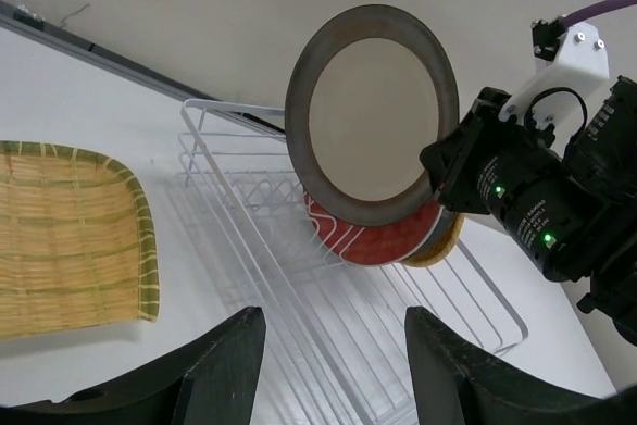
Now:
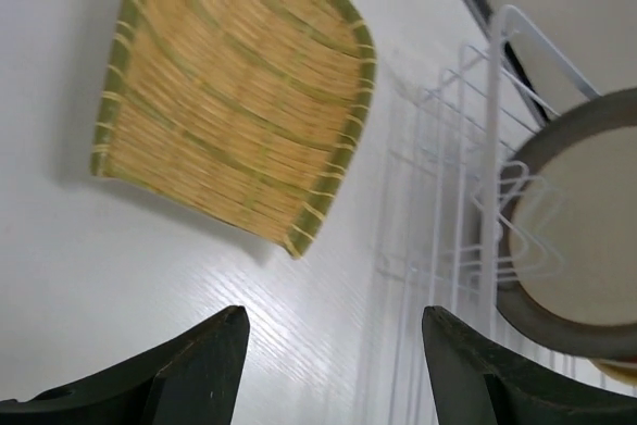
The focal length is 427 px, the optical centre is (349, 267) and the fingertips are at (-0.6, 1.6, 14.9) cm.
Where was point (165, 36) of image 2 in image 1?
out of view
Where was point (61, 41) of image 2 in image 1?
out of view
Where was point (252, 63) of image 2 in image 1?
[50, 226]
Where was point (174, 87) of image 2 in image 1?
[3, 269]
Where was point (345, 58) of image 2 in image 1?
[113, 186]
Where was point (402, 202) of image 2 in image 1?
[215, 250]
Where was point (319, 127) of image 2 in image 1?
[122, 237]
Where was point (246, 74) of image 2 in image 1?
[49, 234]
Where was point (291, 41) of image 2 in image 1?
[69, 197]
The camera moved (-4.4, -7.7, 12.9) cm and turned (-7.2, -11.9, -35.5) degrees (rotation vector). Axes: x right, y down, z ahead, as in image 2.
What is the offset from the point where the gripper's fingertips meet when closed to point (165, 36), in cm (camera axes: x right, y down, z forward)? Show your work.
Match in image 1: out of view, so can't triangulate
Depth by eye: about 24.7 cm
Right of the camera: about -10.8 cm
Down from the camera: about -13.5 cm
Offset = (right, down, depth) - fingertips = (-10.8, -13.5, 24.7) - (-0.6, 1.6, 14.9) = (-10.2, -15.1, 9.8) cm
Between the fingers? no
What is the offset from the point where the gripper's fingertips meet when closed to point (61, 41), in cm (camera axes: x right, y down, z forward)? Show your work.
Match in image 1: out of view, so can't triangulate
Depth by eye: about 22.9 cm
Right of the camera: about -15.7 cm
Down from the camera: about -12.3 cm
Offset = (right, down, depth) - fingertips = (-15.7, -12.3, 22.9) - (-0.6, 1.6, 14.9) = (-15.1, -13.9, 8.0) cm
Between the fingers? no
